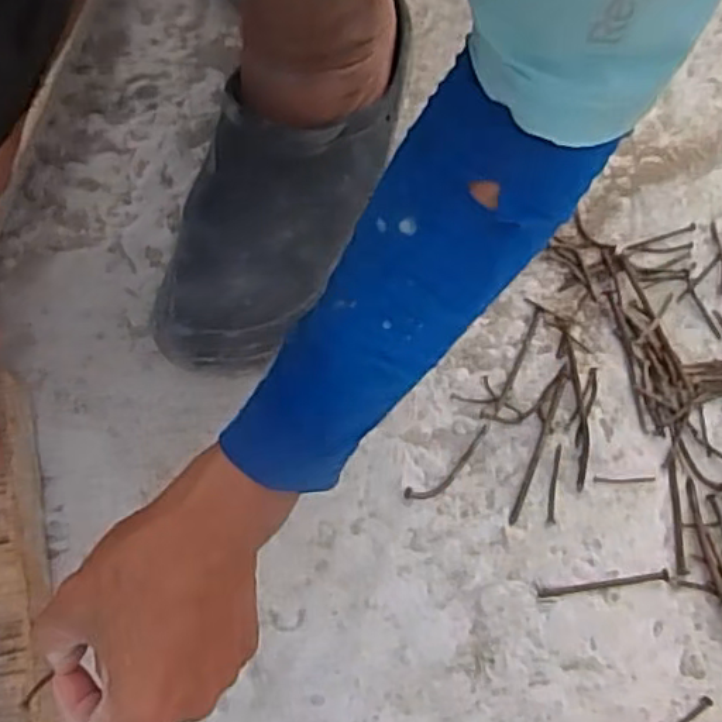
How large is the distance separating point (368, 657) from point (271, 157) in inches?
11.21

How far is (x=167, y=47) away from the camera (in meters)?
0.557

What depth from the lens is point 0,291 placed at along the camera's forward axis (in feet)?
1.669

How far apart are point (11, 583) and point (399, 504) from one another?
0.716 ft

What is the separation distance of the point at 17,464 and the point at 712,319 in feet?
1.393

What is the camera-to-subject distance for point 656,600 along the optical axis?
461mm

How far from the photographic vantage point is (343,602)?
0.459m

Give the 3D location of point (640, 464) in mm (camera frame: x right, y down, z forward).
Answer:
(169, 63, 486)

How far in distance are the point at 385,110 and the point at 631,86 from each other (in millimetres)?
238

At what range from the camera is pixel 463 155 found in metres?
0.313

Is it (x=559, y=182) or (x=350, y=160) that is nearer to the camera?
(x=559, y=182)

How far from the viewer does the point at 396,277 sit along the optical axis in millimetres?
319

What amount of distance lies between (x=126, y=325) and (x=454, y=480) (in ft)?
0.741

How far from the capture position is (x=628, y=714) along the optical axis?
1.455ft

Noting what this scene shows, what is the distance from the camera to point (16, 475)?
0.445 m

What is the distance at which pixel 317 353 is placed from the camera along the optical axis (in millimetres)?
327

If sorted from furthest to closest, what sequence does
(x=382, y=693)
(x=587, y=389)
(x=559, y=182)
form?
(x=587, y=389)
(x=382, y=693)
(x=559, y=182)

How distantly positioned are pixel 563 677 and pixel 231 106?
1.213 ft

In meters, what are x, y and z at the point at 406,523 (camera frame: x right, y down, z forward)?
(0.027, 0.097, 0.474)

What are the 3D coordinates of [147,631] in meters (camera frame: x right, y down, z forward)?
(-0.088, 0.111, 0.326)

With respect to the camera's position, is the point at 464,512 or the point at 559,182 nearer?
the point at 559,182

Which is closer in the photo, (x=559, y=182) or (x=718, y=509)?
(x=559, y=182)

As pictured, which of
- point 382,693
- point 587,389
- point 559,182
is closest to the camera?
point 559,182
